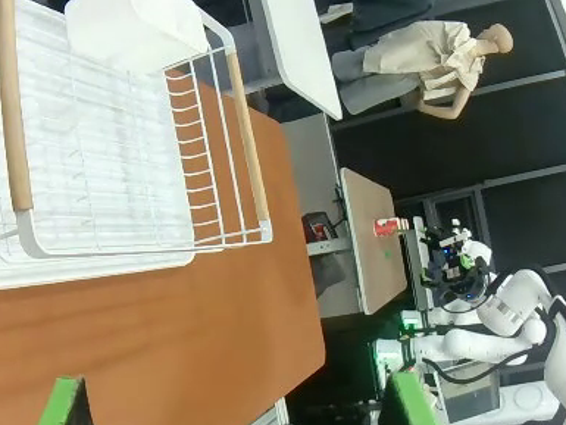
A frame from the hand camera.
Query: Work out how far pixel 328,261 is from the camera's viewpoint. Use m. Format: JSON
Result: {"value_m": 2.83}
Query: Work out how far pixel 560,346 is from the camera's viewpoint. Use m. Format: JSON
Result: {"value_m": 1.01}
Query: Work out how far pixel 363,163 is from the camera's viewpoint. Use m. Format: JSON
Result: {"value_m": 5.20}
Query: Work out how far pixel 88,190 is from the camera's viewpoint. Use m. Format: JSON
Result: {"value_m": 0.56}
